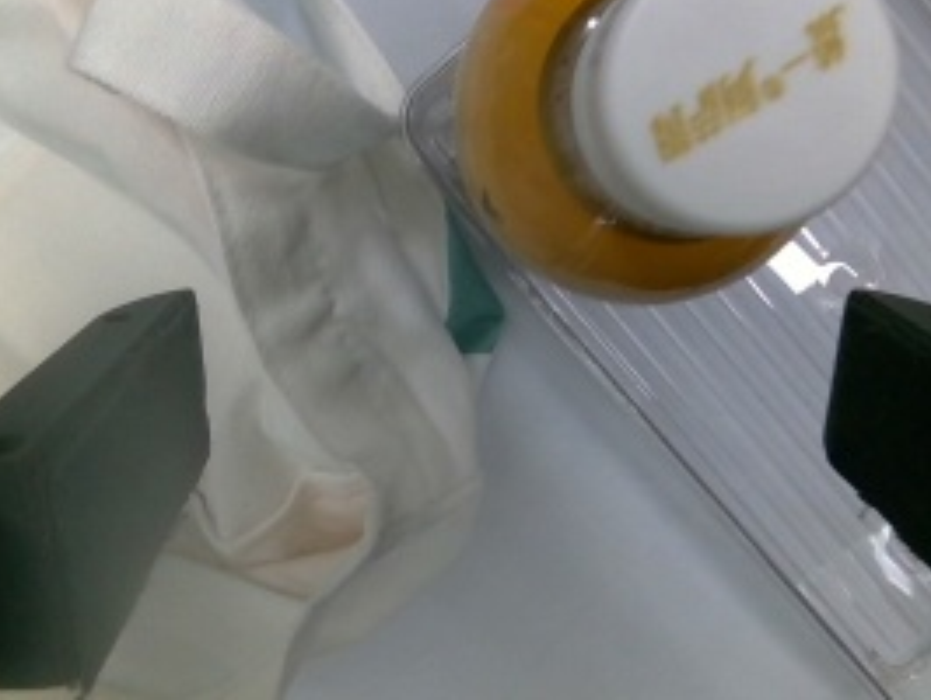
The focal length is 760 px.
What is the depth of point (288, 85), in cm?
14.2
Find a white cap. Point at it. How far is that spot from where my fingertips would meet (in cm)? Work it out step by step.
Where the fingertips would meet: at (506, 323), depth ≈ 11.2 cm
White cap: at (733, 78), depth ≈ 7.3 cm
Forward = object depth − fingertip depth = 7.3 − 11.2 = -3.9 cm
Right of the fingertips ≈ 1.9 cm
Down from the fingertips ≈ -2.6 cm
Straight-line distance = √(forward² + right² + down²) = √((-3.9)² + 1.9² + (-2.6)²) = 5.1 cm
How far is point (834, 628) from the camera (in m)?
0.265
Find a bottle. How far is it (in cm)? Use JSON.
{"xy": [677, 78], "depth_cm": 7.4}
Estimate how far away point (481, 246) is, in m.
0.247
